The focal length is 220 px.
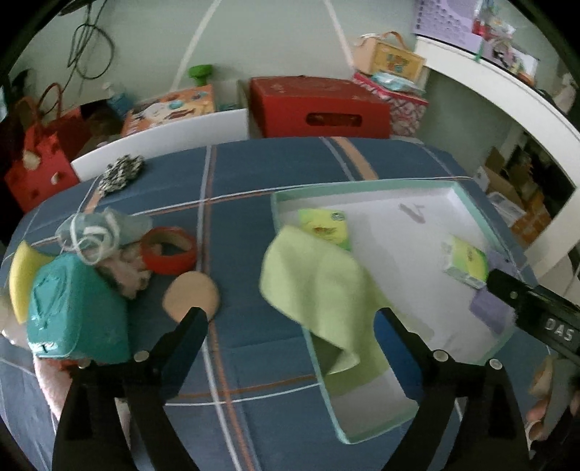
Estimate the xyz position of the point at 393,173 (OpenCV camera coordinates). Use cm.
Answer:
(16.6, -12.1, 31.3)

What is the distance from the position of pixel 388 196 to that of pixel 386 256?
94mm

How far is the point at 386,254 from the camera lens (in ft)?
0.724

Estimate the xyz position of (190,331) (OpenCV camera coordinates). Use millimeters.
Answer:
(-43, 36, 86)

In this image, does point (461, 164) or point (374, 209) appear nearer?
point (374, 209)

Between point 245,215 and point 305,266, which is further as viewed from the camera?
point 245,215

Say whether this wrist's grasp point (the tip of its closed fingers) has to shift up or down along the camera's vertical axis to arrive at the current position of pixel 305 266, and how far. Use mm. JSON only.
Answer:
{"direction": "up", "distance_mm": 21}

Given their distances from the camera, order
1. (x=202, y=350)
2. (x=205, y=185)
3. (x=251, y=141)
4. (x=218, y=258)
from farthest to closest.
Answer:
(x=251, y=141) > (x=205, y=185) > (x=218, y=258) > (x=202, y=350)

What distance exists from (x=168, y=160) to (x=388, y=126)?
0.524 meters

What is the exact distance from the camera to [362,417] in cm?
13.3

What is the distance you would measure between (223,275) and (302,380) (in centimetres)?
11.6

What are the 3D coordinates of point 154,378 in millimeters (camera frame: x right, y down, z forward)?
(-47, 45, 58)

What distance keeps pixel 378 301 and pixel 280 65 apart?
69.6 cm

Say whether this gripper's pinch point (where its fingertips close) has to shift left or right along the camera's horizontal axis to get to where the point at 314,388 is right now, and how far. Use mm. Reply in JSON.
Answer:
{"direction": "right", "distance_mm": 20}

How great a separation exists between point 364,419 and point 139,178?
1.360ft

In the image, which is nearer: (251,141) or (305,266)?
(305,266)

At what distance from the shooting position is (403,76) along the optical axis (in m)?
0.489

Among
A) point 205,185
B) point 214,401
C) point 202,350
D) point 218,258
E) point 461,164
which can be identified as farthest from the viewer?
point 461,164

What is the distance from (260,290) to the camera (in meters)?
0.195

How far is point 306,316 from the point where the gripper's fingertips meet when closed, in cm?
3.0

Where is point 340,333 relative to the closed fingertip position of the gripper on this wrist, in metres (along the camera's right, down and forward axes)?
(0.034, 0.020, 0.004)

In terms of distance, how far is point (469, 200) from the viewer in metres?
0.250

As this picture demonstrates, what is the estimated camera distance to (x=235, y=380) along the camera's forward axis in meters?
0.149

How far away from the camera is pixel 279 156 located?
0.319 meters

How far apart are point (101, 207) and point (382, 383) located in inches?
16.22

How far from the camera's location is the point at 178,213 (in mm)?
241

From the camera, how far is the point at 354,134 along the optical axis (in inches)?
18.76
